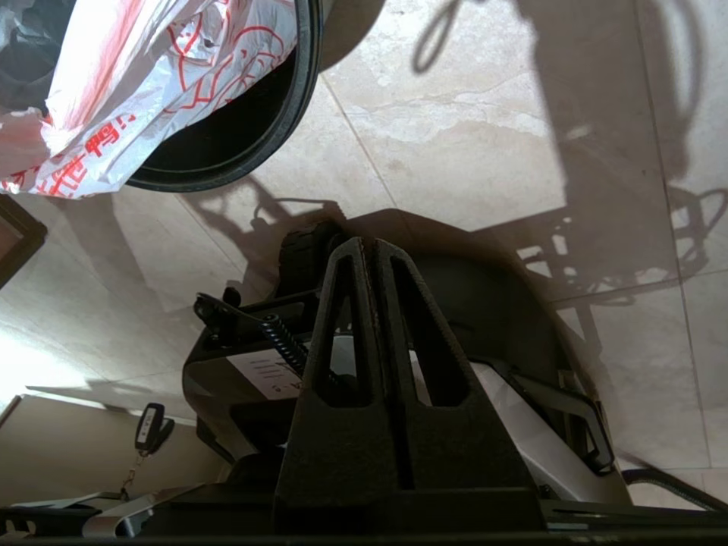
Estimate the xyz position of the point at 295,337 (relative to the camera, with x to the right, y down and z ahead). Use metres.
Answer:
(-0.069, 0.064, 0.485)

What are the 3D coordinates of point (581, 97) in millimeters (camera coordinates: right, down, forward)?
(225, -183, 523)

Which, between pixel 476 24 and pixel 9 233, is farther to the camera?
pixel 9 233

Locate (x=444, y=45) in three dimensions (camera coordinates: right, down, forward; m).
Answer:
(0.083, -0.236, 0.512)

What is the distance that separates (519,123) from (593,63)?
0.291 ft

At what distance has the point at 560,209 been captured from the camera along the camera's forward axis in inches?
24.27

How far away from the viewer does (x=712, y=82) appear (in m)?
0.491

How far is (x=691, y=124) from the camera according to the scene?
52.1cm

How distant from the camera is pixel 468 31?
0.498 meters

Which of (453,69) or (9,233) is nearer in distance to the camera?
(453,69)

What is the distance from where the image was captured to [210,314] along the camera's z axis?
54.7 cm

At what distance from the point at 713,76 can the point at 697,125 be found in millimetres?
51

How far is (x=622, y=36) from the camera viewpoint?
47.8cm

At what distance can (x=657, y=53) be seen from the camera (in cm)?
48.2

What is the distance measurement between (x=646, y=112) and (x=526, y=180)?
5.34 inches

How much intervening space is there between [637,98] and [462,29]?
191mm

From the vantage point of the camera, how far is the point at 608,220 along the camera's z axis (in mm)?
614

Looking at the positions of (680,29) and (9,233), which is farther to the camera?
(9,233)

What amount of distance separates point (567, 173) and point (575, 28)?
0.525ft

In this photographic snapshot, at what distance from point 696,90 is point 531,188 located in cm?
18.0

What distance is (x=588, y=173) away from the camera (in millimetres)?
578
